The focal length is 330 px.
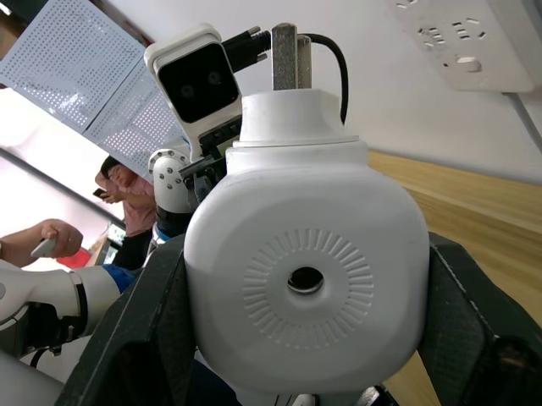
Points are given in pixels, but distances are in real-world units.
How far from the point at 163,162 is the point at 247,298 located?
0.866ft

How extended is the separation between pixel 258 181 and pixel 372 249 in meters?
0.029

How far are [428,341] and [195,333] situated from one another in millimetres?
56

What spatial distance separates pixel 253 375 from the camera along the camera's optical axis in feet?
0.255

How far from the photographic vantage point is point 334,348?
0.254 ft

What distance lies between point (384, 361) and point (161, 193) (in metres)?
0.287

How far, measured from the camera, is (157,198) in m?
0.331

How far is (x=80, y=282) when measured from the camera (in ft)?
1.075

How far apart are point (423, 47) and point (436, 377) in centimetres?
31.4

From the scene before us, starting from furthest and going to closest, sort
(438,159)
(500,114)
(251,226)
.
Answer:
(438,159) → (500,114) → (251,226)

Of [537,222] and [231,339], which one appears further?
[537,222]

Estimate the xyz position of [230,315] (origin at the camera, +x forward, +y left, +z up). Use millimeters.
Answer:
(76, 9, -26)

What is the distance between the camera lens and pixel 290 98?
0.078 metres

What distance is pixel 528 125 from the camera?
330 mm

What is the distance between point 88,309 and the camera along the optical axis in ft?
1.043

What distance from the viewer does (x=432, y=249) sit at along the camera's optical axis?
79 mm

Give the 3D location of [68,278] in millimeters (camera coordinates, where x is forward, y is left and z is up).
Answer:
(324, 199, -75)

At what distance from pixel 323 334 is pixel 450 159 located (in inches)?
20.79

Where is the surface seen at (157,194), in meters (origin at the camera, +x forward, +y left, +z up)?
(0.330, 0.113, 0.009)

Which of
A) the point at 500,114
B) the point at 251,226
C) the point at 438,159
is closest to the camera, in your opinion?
the point at 251,226

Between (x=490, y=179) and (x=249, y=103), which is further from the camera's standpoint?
(x=490, y=179)

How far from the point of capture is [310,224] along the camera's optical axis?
0.073 meters

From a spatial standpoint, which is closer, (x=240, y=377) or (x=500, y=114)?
(x=240, y=377)
